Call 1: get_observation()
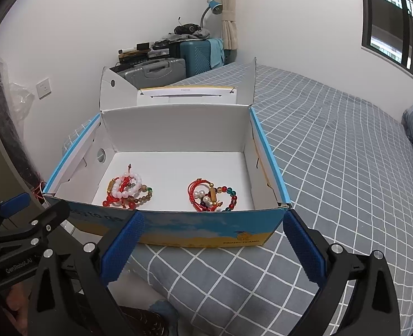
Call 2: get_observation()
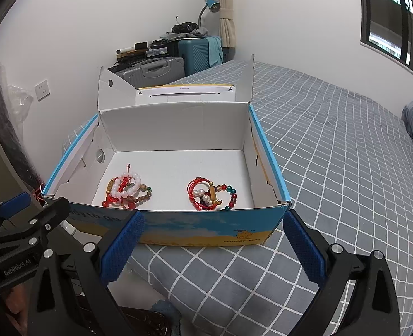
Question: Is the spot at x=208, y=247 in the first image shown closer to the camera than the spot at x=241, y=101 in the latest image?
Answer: Yes

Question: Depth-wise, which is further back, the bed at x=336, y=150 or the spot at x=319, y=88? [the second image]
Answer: spot at x=319, y=88

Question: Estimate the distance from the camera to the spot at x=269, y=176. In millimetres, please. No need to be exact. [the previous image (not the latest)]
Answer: 214

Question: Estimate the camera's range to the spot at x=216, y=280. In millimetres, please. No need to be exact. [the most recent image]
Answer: 198

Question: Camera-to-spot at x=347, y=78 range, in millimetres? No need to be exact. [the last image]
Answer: 737

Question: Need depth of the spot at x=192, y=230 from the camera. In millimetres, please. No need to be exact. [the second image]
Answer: 191

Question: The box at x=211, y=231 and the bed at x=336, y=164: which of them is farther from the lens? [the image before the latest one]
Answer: bed

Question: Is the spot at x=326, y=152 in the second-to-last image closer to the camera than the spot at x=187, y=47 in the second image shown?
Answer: Yes

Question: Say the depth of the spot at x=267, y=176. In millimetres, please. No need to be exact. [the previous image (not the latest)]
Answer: 222

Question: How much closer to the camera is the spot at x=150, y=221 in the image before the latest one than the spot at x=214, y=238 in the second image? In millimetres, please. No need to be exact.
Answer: 35

